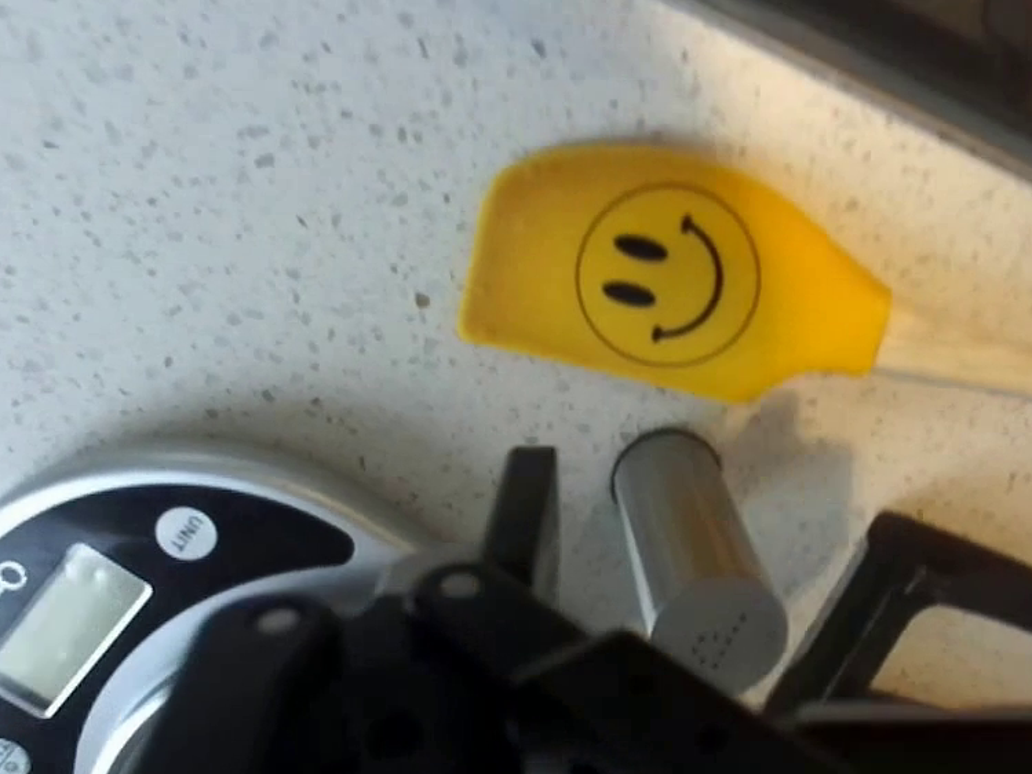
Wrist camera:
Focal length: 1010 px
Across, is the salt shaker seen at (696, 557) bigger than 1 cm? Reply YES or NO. YES
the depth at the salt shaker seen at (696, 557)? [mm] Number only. 235
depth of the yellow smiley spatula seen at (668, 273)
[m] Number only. 0.269
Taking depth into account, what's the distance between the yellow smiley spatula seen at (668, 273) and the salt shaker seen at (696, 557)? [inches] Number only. 3.1
